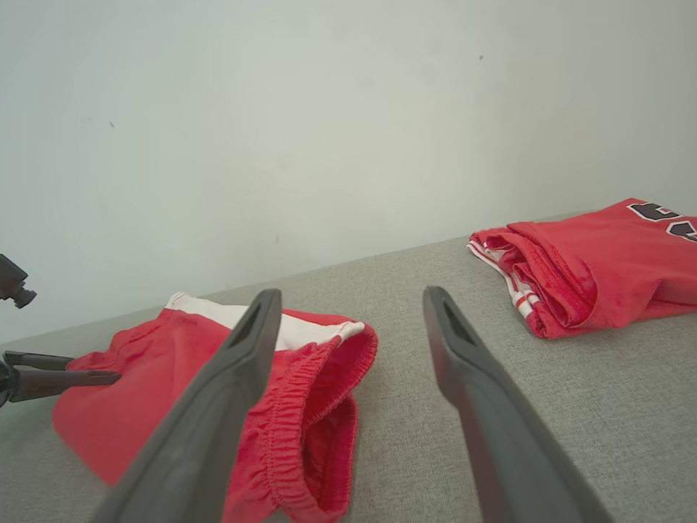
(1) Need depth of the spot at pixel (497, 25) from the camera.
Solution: about 520 millimeters
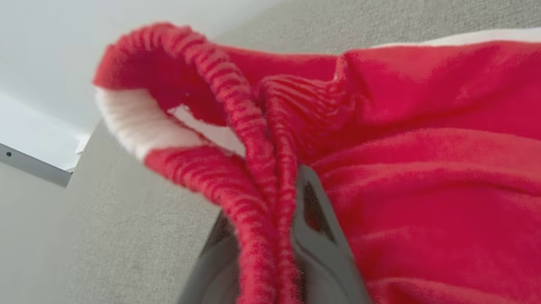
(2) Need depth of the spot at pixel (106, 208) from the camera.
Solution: about 494 millimeters
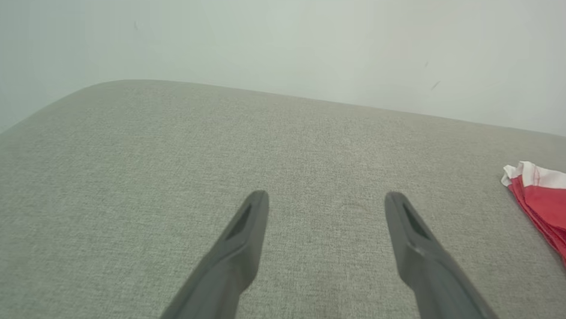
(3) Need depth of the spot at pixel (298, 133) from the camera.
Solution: about 325 millimeters
